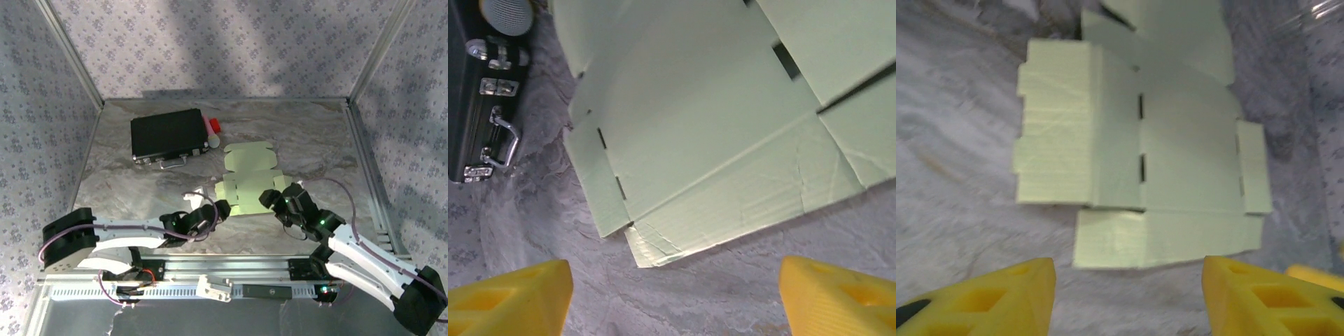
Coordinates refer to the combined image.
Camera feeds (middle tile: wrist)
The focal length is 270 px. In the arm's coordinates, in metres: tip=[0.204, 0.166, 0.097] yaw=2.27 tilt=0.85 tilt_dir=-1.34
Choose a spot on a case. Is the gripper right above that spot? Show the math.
Case: pixel (469, 92)
Going straight down, the gripper lands at: (771, 224)
Error right in the image ≈ -0.357 m
Error up in the image ≈ 0.111 m
Image right, in the arm's axes = (cos(yaw), sin(yaw)) = (cos(2.27), sin(2.27)) = (-0.644, 0.765)
Image up, in the arm's axes = (-sin(yaw), cos(yaw)) = (-0.765, -0.644)
Move = error right · image right + error up · image up = -0.357 · (-0.644, 0.765) + 0.111 · (-0.765, -0.644) = (0.145, -0.345) m
Goal = tip + move = (0.204, 0.166) + (0.145, -0.345) = (0.349, -0.179) m
Length of the move = √(0.145² + (-0.345)²) = 0.374 m
Lined up (within 0.02 m)? 0.374 ≥ 0.02, so no
